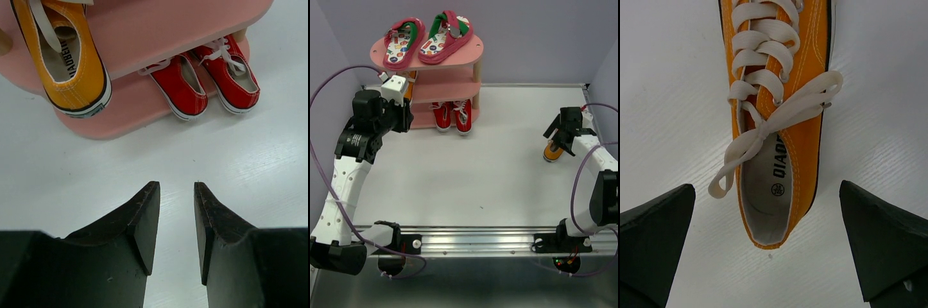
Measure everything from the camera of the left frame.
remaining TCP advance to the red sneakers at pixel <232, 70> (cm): 29.6
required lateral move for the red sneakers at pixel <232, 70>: right
